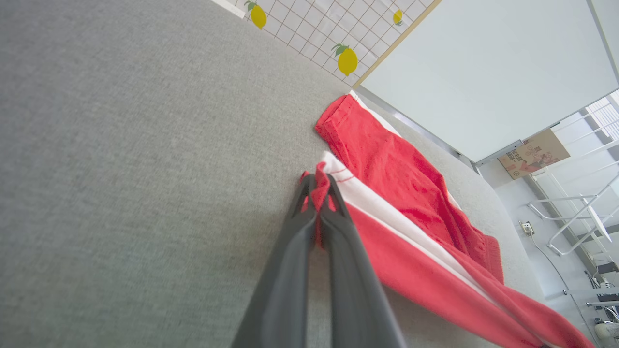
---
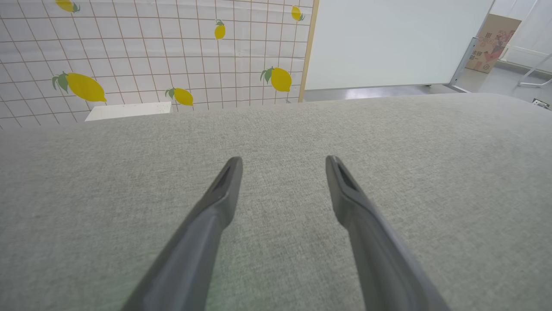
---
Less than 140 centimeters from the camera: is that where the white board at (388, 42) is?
Yes.
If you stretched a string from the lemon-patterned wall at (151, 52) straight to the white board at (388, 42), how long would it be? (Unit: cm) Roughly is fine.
Roughly 104 centimeters.
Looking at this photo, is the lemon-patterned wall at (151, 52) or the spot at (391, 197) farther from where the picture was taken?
The lemon-patterned wall at (151, 52).
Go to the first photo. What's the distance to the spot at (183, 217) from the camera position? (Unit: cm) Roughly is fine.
Roughly 15 centimeters.
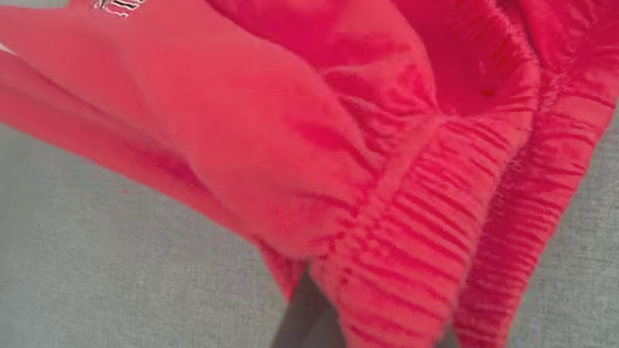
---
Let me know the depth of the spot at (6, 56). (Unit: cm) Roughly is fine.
Roughly 19 centimeters.
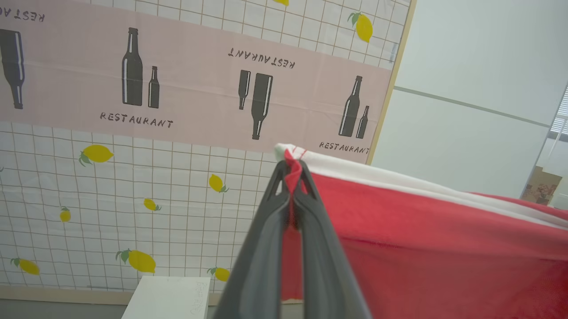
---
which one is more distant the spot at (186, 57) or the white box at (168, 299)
The white box at (168, 299).
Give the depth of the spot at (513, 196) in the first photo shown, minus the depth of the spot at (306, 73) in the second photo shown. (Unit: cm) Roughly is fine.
126 centimeters.
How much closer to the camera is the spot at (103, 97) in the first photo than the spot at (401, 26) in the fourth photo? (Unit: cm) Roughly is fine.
46 centimeters.
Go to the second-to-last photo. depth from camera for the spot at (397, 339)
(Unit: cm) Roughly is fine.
Roughly 7 centimeters.
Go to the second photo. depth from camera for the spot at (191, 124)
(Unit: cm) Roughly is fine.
Roughly 20 centimeters.
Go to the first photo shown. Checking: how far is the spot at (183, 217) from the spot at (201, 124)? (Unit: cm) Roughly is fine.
Roughly 8 centimeters.
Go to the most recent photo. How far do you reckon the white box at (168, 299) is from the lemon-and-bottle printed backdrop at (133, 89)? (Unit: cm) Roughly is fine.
Roughly 61 centimeters.
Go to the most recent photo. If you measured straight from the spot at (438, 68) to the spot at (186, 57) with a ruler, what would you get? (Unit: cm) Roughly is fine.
Roughly 98 centimeters.
